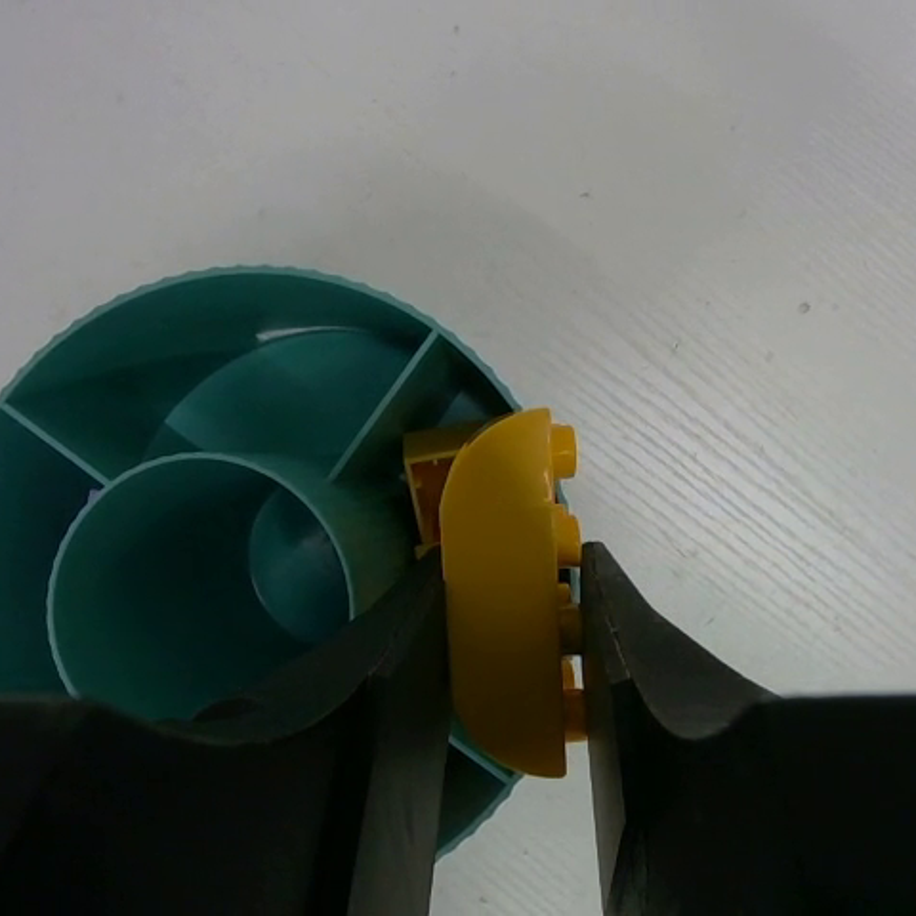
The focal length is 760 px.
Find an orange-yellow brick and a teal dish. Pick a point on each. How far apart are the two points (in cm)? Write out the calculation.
Orange-yellow brick: pixel (497, 537), depth ≈ 12.8 cm
Teal dish: pixel (203, 352), depth ≈ 21.9 cm
Gap across the image ≈ 10.2 cm
Depth gap = 21.9 − 12.8 = 9.1 cm
Total distance = √(gap across the image² + depth gap²) = √(10.2² + 9.1²) = 13.7 cm
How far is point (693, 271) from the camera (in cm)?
26.4
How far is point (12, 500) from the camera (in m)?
0.182
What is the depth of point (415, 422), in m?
0.185
